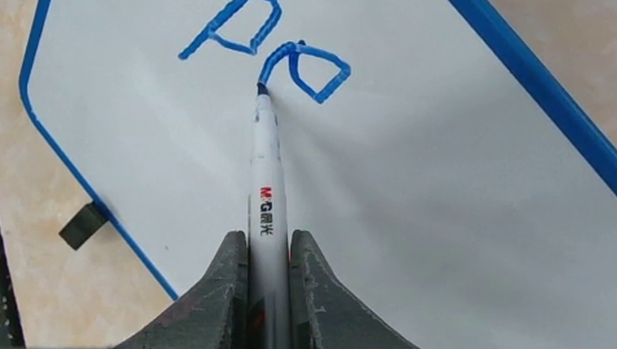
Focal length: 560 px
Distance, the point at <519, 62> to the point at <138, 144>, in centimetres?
~16.3 cm
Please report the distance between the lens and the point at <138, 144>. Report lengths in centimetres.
~23.7 cm
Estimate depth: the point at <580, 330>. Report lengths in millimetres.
~156 mm
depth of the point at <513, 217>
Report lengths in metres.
~0.149 m
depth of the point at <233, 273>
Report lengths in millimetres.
~107 mm
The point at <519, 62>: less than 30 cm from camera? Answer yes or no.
Yes
